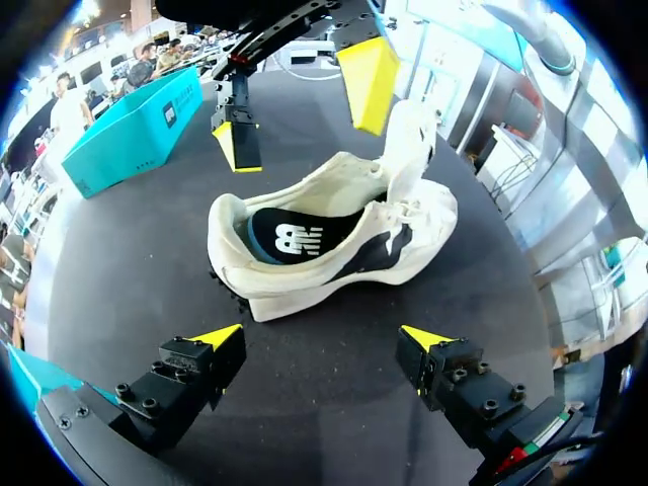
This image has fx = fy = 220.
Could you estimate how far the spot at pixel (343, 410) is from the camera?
16.1 cm.
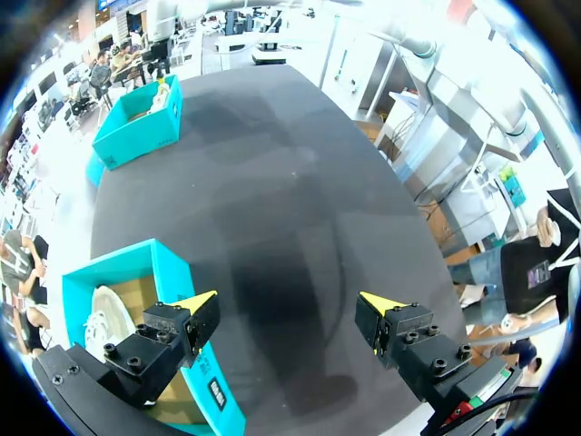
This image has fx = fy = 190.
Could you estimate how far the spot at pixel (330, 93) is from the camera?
217.2 cm.
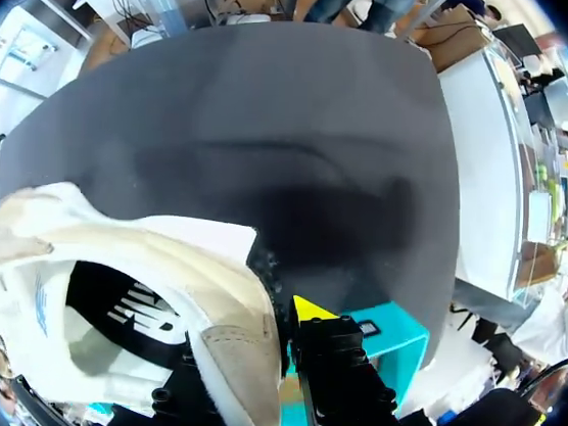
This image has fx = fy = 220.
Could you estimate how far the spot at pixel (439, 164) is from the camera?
40.7 cm.
